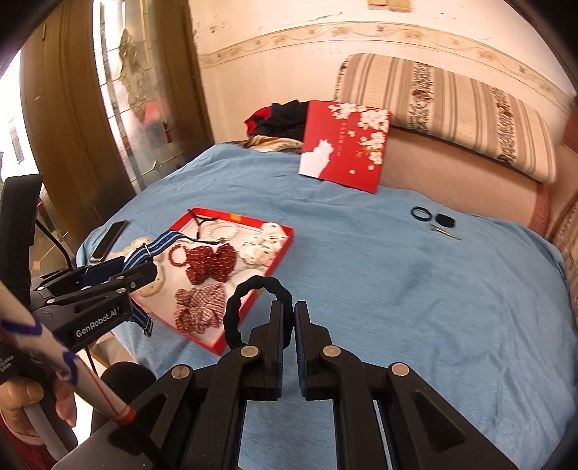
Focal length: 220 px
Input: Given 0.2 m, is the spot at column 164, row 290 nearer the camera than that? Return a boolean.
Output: false
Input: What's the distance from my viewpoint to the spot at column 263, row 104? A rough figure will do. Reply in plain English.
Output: In this image, the depth of the spot at column 263, row 104 is roughly 0.98 m.
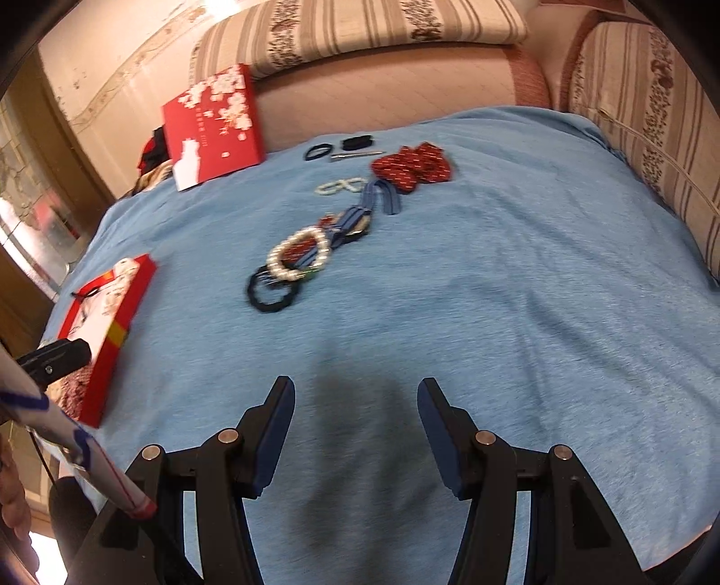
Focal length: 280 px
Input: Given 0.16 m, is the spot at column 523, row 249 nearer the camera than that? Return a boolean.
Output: false
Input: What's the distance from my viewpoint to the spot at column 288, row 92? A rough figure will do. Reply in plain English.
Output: In this image, the depth of the spot at column 288, row 92 is roughly 0.44 m.
